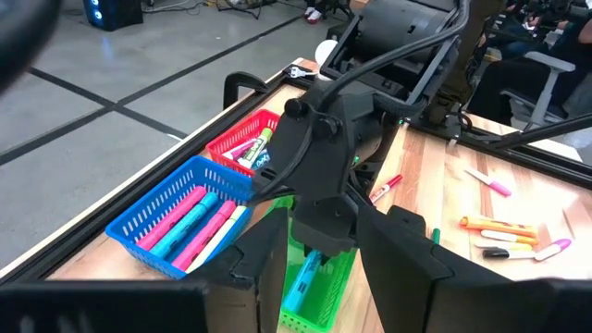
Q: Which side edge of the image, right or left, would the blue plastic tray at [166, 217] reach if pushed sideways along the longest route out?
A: right
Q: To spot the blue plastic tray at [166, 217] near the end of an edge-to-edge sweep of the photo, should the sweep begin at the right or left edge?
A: right
